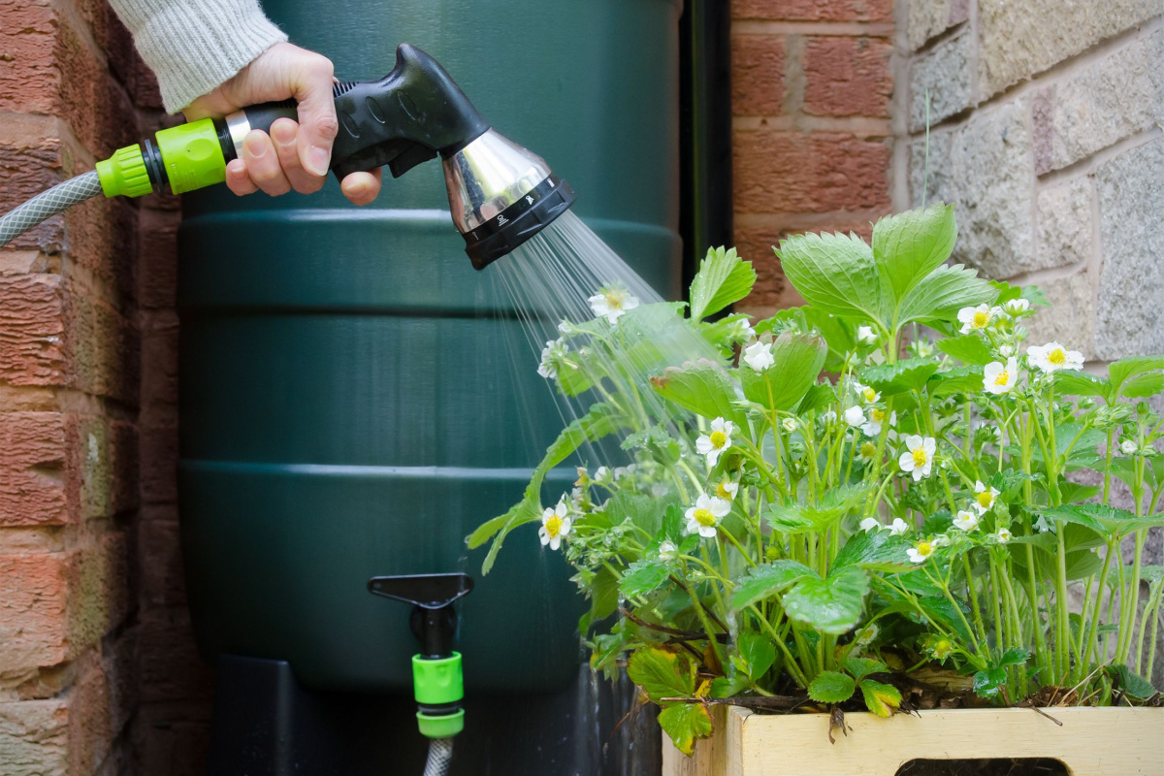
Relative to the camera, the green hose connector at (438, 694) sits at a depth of 0.968 meters.
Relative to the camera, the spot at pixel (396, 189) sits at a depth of 1.007 meters.
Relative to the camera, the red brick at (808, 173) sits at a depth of 1.306 meters.
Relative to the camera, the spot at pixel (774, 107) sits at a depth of 1.304 meters.
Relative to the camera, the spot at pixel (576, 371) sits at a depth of 0.774 meters.
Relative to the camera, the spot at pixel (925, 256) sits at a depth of 0.696 meters.
